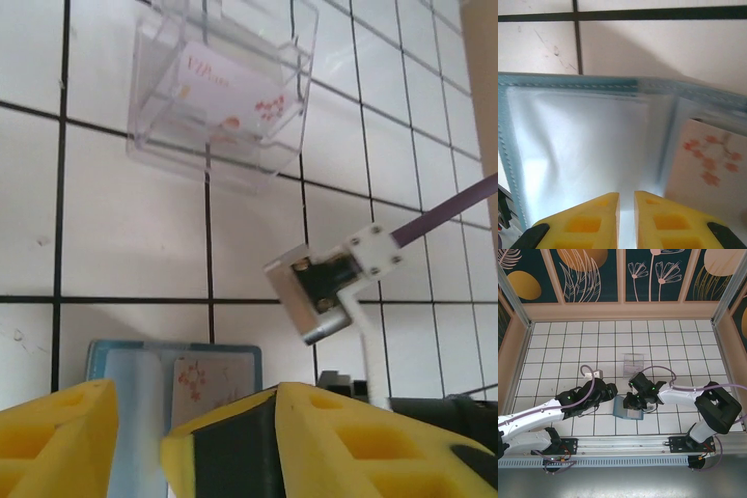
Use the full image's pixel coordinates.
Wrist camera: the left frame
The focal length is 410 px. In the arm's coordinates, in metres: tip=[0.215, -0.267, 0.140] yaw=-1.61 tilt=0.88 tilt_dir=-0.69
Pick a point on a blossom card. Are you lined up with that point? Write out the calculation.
Blossom card: pixel (209, 386)
Going straight down, the gripper lands at: (31, 365)
Gap right in the image: about 0.101 m
Gap up in the image: about -0.015 m
Image right, in the arm's axes = (cos(yaw), sin(yaw)) = (cos(-1.61), sin(-1.61)) = (-0.039, -0.999)
Image up, in the arm's axes = (-sin(yaw), cos(yaw)) = (0.999, -0.039)
Move = gap right * image right + gap up * image up = 0.101 * (-0.039, -0.999) + (-0.015) * (0.999, -0.039) = (-0.019, -0.100) m
Target = tip + move = (0.215, -0.267) + (-0.019, -0.100) = (0.196, -0.367) m
Distance to move = sqrt((-0.019)^2 + (-0.100)^2) = 0.102 m
Lined up (within 0.02 m)? 0.102 >= 0.02, so no
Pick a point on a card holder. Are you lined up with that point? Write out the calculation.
Card holder: pixel (125, 378)
Going straight down, the gripper lands at: (31, 365)
Gap right in the image: about 0.047 m
Gap up in the image: about -0.008 m
Image right, in the arm's axes = (cos(yaw), sin(yaw)) = (cos(-1.61), sin(-1.61)) = (-0.039, -0.999)
Image up, in the arm's axes = (-sin(yaw), cos(yaw)) = (0.999, -0.039)
Move = gap right * image right + gap up * image up = 0.047 * (-0.039, -0.999) + (-0.008) * (0.999, -0.039) = (-0.010, -0.047) m
Target = tip + move = (0.215, -0.267) + (-0.010, -0.047) = (0.205, -0.314) m
Distance to move = sqrt((-0.010)^2 + (-0.047)^2) = 0.048 m
Lined up (within 0.02 m)? 0.048 >= 0.02, so no
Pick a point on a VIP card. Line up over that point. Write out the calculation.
VIP card: pixel (223, 94)
Going straight down, the gripper lands at: (31, 365)
Gap right in the image: about 0.089 m
Gap up in the image: about 0.158 m
Image right, in the arm's axes = (cos(yaw), sin(yaw)) = (cos(-1.61), sin(-1.61)) = (-0.039, -0.999)
Image up, in the arm's axes = (-sin(yaw), cos(yaw)) = (0.999, -0.039)
Move = gap right * image right + gap up * image up = 0.089 * (-0.039, -0.999) + 0.158 * (0.999, -0.039) = (0.154, -0.095) m
Target = tip + move = (0.215, -0.267) + (0.154, -0.095) = (0.369, -0.362) m
Distance to move = sqrt(0.154^2 + (-0.095)^2) = 0.181 m
Lined up to begin with (within 0.02 m)? 0.181 >= 0.02, so no
